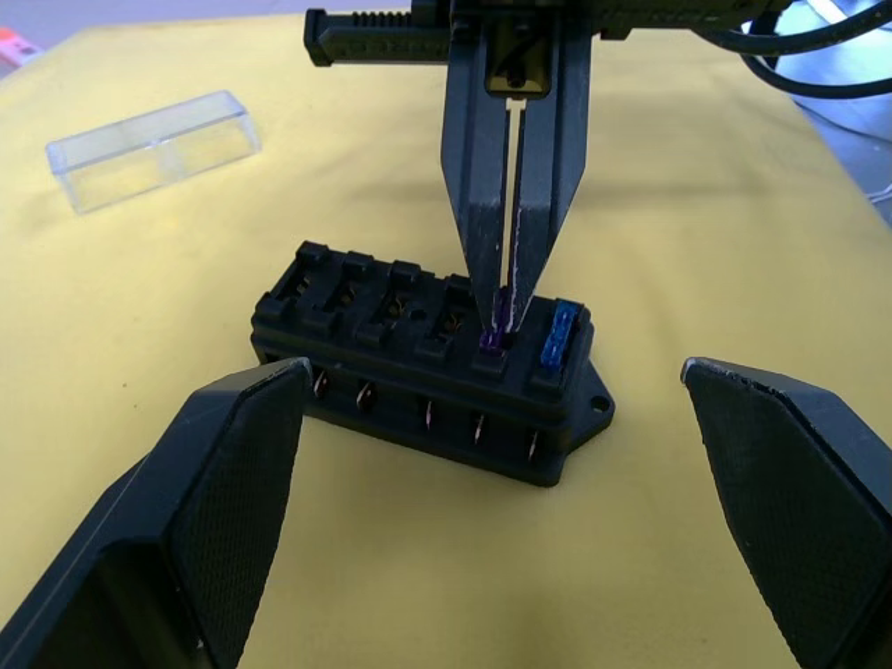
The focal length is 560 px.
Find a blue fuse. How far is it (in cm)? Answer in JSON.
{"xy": [565, 312], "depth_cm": 14.2}
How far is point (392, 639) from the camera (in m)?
0.118
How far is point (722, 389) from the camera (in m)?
0.090
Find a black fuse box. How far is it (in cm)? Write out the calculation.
Position in the image: (388, 333)
Endpoints: (255, 308), (612, 410)
Size in the image = sqrt((612 - 255)**2 + (410 - 308)**2) = 371 px
Real size ~ 10.2 cm
Distance = focal length * real size / size in the image = 560 * 10.2 / 371 = 15.4 cm
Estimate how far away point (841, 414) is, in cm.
7.1
